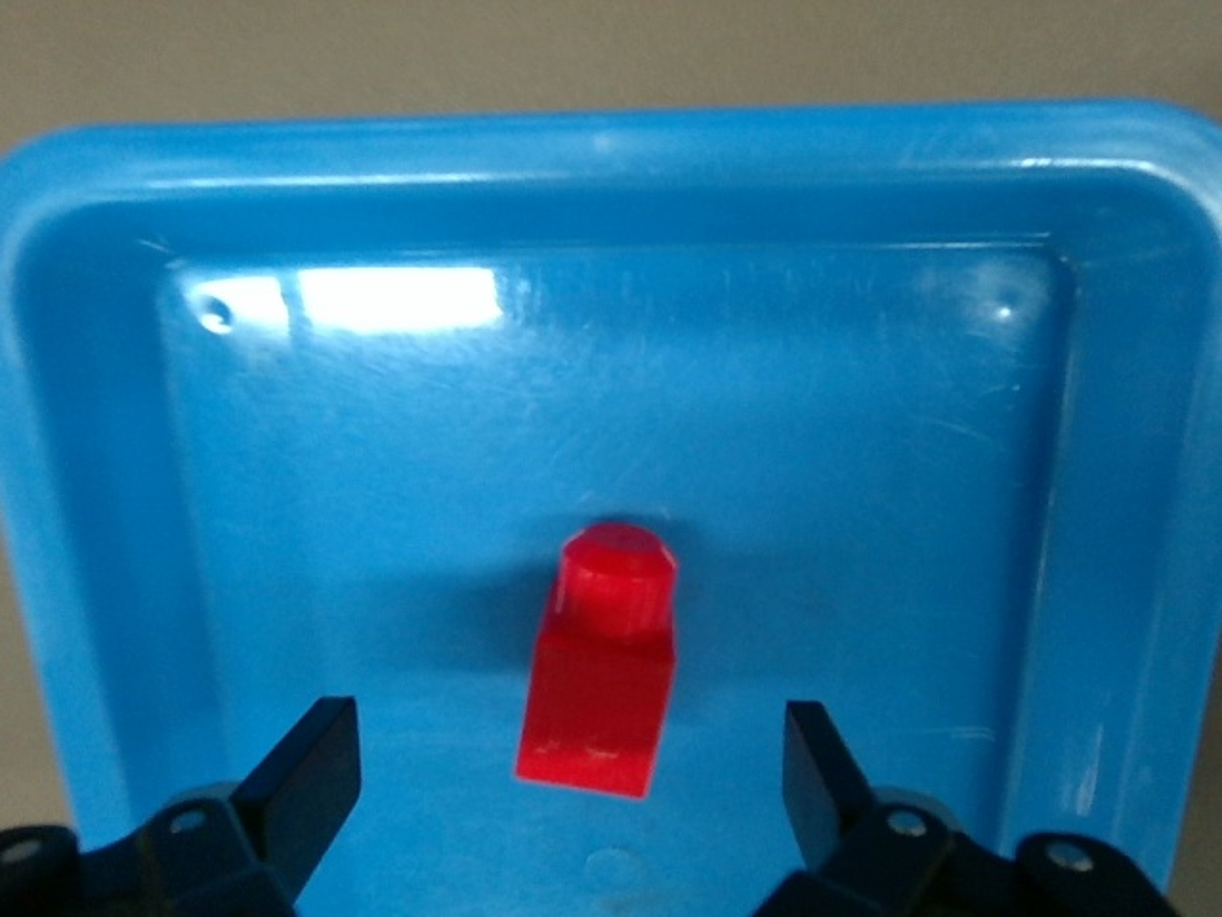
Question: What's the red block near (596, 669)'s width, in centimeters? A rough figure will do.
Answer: 3 centimeters.

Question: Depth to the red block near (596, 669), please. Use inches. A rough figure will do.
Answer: 7 inches.

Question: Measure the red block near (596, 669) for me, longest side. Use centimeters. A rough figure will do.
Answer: 6 centimeters.

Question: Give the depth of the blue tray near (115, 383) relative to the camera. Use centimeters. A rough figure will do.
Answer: 17 centimeters.

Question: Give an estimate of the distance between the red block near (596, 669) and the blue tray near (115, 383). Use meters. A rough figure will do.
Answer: 0.13 meters.

